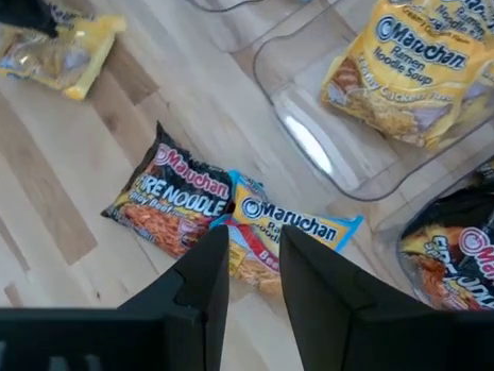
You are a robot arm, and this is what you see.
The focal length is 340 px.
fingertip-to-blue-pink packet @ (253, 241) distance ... 232 mm.
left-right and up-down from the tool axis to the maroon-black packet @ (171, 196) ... Left: 66 mm; down: 81 mm.
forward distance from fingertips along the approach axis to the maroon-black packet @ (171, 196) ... 232 mm.
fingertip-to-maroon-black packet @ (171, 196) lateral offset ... Left: 66 mm.
